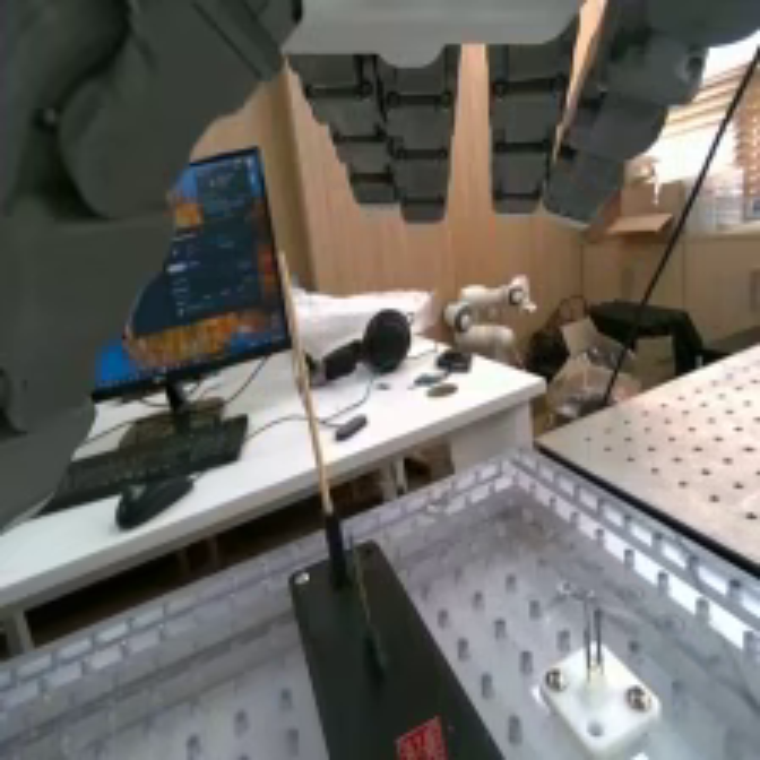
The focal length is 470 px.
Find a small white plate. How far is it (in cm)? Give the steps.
Position in the image: (602, 704)
Edges: (554, 707), (622, 663)
Span in pixels = √((622 − 554)² + (707 − 663)²) = 81 px
True span ≈ 3.9 cm
Distance from the camera = focal length × true span / span in pixels = 470 × 3.9 / 81 = 22.6 cm
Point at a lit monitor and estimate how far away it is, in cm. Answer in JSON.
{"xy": [195, 273], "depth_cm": 95.5}
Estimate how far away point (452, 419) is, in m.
0.757
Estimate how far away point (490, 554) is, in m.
0.333
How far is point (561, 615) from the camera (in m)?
0.272
